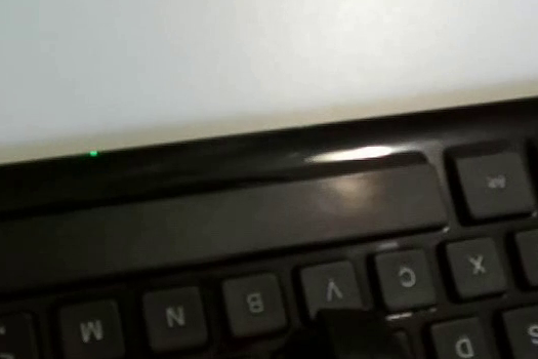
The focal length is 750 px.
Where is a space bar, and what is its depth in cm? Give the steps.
Position in the image: (50, 250)
Endpoints: (210, 191), (219, 259)
Size in pixels = √((219 − 210)² + (259 − 191)²) = 69 px
Actual size ≈ 1.7 cm
Depth = focal length × actual size / size in pixels = 750 × 1.7 / 69 = 18.5 cm
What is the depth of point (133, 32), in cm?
20.5
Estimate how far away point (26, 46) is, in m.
0.199
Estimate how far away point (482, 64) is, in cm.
21.6
